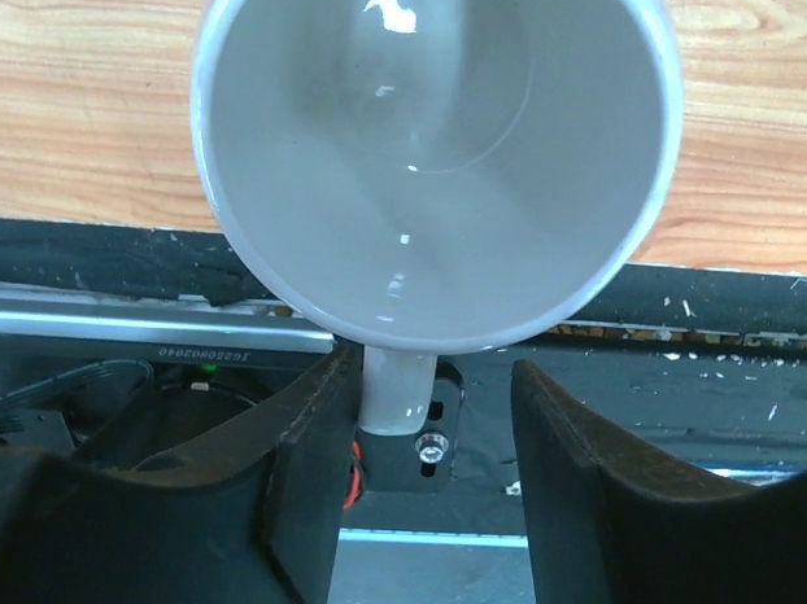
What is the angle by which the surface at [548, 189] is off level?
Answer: 85°
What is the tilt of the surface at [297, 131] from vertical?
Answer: 4°
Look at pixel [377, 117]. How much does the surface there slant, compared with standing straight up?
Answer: 64°
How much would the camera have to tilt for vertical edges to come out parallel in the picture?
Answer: 57°
